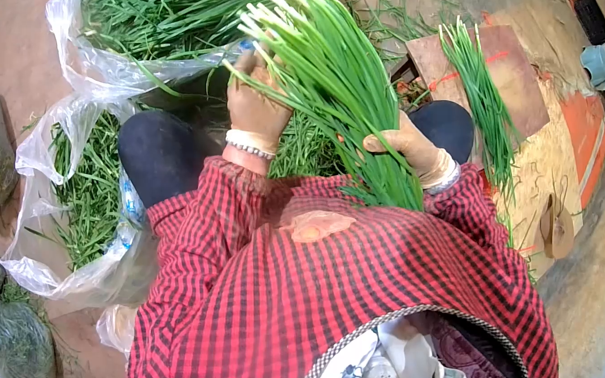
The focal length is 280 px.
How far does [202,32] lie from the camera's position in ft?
1.33

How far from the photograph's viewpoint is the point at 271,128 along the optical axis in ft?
1.14

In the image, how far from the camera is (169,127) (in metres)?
0.40

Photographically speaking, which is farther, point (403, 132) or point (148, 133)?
point (148, 133)

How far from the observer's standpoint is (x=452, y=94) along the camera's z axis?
531mm

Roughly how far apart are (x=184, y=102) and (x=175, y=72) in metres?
0.35

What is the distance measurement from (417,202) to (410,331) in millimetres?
187

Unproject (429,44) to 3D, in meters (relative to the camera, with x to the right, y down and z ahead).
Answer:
(0.304, -0.319, 0.522)

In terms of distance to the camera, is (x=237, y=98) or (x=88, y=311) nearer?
(x=237, y=98)

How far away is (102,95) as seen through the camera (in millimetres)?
379

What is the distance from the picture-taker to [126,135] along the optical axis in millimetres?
359

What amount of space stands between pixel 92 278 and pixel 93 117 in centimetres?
35.7

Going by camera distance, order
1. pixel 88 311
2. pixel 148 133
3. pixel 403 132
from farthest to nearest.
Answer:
pixel 88 311
pixel 148 133
pixel 403 132

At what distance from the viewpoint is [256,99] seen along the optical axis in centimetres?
33.2

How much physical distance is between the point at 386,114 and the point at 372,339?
0.23 metres

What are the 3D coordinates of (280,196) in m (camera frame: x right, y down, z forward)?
(-0.036, 0.013, 0.454)

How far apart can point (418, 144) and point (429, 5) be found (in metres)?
0.92

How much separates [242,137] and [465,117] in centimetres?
37.4

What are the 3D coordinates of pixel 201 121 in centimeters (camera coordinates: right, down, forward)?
(-29.3, -19.7, 75.0)

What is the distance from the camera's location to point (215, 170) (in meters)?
0.32

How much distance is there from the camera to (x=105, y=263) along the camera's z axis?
0.47m

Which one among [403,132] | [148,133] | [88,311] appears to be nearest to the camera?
[403,132]
